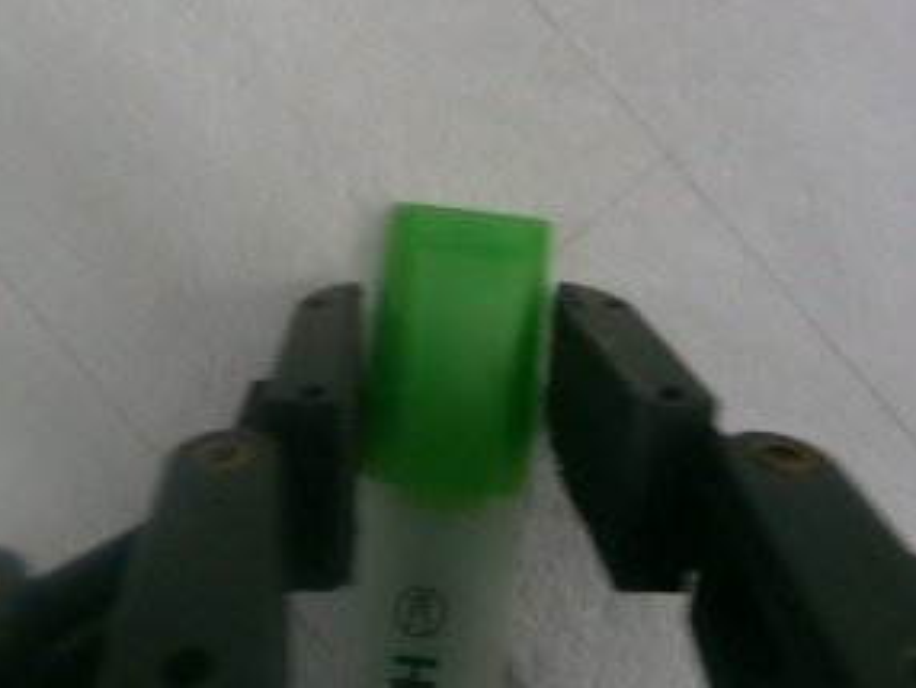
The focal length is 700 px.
[request] The translucent bright green cap at x=449, y=392 less wide than 1 centimetre? Reply YES or NO.
[reply] NO
[request] Estimate the actual length of the translucent bright green cap at x=449, y=392. Tell me briefly.
[reply] around 3.5 centimetres
